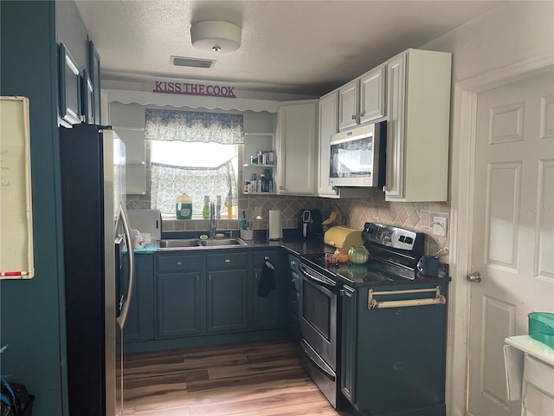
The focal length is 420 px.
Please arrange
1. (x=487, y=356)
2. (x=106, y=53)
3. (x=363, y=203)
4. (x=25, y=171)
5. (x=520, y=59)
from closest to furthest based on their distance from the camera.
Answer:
1. (x=25, y=171)
2. (x=520, y=59)
3. (x=487, y=356)
4. (x=106, y=53)
5. (x=363, y=203)

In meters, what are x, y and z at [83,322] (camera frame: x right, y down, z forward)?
(-0.85, 0.50, 1.85)

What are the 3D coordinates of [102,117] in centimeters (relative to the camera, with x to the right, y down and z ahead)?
(-153, -79, 368)

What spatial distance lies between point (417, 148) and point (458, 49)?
0.63 meters

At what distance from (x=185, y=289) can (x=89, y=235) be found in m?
1.93

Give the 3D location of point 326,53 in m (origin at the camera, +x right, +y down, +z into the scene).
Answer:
(0.37, -1.14, 3.10)

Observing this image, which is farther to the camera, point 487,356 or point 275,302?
point 275,302

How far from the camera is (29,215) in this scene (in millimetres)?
1687

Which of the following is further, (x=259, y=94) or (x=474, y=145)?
(x=259, y=94)

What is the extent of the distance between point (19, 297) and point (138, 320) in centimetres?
193

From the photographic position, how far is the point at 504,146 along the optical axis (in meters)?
2.31

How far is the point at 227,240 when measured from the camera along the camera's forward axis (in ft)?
13.8

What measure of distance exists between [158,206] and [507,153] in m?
3.11

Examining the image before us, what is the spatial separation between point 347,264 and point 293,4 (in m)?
1.72

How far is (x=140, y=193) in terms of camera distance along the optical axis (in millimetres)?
3996

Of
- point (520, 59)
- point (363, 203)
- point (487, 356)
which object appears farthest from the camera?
point (363, 203)

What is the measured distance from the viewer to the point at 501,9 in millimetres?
2207

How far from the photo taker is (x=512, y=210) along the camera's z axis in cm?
227

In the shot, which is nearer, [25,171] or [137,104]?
[25,171]

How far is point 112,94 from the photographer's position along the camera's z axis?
146 inches

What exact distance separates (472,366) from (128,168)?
324cm

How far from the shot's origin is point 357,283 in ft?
8.00

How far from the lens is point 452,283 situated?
8.43 ft
